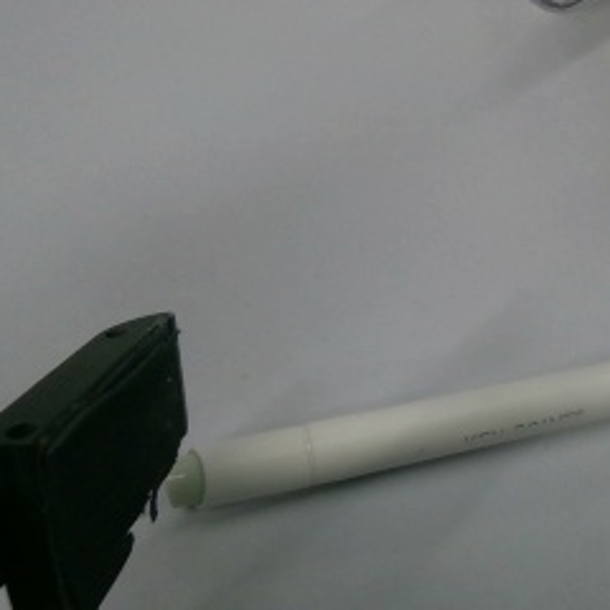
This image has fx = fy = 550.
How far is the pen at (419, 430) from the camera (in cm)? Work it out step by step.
Actual span ≈ 1.3 cm
Endpoints: (413, 402), (426, 462)
Span in pixels = √((426 - 413)² + (462 - 402)²) = 61 px
Depth = focal length · actual span / span in pixels = 550 · 1.3 / 61 = 11.7 cm
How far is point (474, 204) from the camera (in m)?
0.163
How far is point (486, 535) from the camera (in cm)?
11.7
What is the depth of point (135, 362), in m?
0.076
